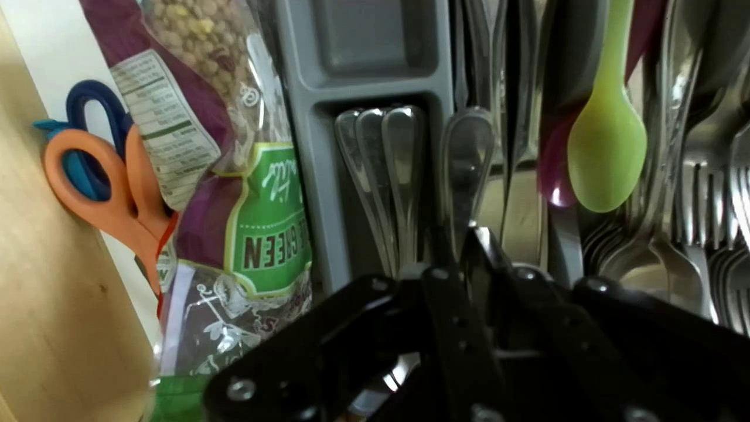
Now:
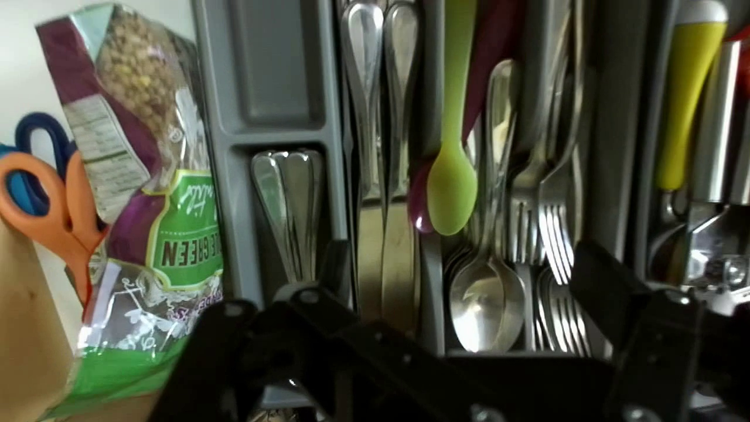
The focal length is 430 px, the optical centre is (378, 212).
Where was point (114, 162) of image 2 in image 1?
[176, 135]
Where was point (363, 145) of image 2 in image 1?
[485, 93]
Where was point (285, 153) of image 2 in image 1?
[376, 111]
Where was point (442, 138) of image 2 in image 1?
[596, 79]
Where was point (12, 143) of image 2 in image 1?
[64, 118]
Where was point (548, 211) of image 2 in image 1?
[742, 174]
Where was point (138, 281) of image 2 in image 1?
[216, 288]
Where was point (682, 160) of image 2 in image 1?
out of view
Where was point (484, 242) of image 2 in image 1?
[648, 219]
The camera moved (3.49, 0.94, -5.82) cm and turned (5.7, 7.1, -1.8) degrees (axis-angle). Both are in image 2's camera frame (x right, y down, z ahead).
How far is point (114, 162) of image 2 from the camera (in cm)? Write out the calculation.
In image 1: (176, 135)
Lens distortion: small
With the camera's turn undone = (176, 135) rotated by (-5.7, -7.1, 1.8) degrees = (112, 167)
Parallax in y = 167 - 162 = 5 px, too small to triangulate
Depth by eye ≈ 23.5 cm
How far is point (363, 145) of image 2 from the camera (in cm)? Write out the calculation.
In image 1: (485, 93)
Lens distortion: small
With the camera's turn undone = (485, 93) rotated by (-5.7, -7.1, 1.8) degrees = (431, 143)
Parallax in x = 431 - 363 = 68 px
Pixels from centre = 431 - 378 = 53 px
Depth = (focal length * move right - pixels from centre * move ahead) / parallax = (430 * 3.49 - 53 * (-5.82)) / 68 = (1500.7 - (-308.46)) / 68 = 1809.16 / 68 = 26.6 cm
